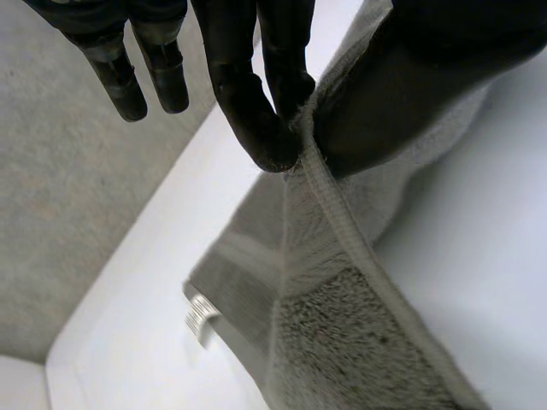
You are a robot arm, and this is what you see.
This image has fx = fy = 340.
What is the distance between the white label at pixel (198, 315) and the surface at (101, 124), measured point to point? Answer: 47.3 centimetres
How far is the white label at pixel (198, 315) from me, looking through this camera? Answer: 38.6 centimetres
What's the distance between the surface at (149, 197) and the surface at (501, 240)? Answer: 66.2 centimetres
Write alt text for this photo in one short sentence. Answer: Black robotic fingers pinch the edge of a gray towel over a white surface.
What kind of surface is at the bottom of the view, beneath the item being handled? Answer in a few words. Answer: A smooth white tabletop
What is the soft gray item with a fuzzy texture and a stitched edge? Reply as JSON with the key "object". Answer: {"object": "towel"}
